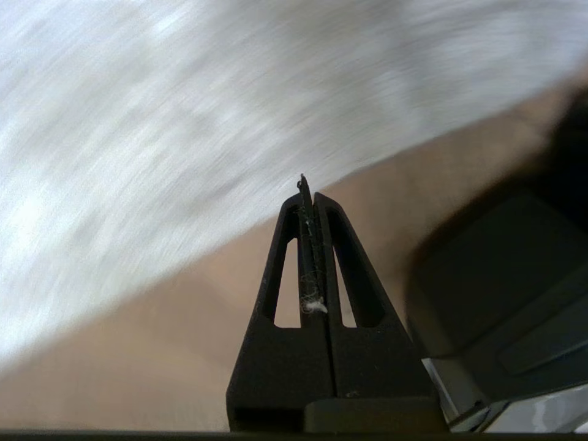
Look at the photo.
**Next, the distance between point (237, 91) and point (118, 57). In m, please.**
0.087 meters.

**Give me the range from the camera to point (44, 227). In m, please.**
0.344 meters.

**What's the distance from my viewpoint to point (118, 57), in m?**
0.262 meters.

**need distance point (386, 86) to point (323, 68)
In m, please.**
0.061 meters.

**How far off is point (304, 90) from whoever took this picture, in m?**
0.323 meters.

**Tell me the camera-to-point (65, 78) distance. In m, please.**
0.261 meters.

